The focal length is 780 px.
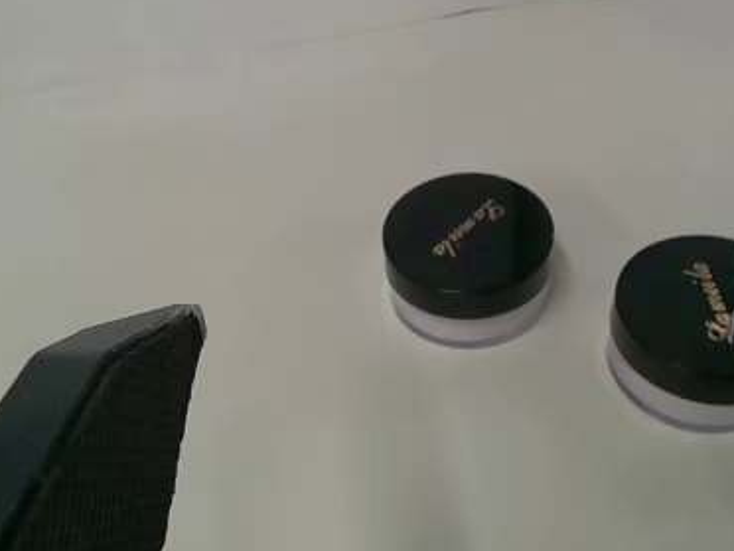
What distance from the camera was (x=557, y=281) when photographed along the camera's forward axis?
0.248m

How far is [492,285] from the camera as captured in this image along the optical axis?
218 millimetres

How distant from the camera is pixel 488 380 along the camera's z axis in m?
0.225

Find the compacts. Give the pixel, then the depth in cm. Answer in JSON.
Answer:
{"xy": [468, 253], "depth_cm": 22.6}

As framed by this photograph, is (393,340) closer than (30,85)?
Yes

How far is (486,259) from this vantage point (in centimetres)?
22.4

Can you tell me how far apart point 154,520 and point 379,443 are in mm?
135

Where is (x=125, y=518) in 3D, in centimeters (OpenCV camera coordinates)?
(-2.3, 2.3, 7.5)

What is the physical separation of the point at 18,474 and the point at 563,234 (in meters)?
0.223

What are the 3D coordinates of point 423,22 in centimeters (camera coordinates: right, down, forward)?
(2.7, -12.1, 36.8)

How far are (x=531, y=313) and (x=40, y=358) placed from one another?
0.177 meters

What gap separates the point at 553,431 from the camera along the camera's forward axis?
0.211m

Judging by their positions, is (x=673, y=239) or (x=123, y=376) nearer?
(x=123, y=376)

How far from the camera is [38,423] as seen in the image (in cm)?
6.7

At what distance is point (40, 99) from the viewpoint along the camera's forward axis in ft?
1.180

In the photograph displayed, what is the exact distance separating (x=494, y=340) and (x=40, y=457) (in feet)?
0.594

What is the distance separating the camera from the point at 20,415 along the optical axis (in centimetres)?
6.8

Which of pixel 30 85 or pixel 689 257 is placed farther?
pixel 30 85
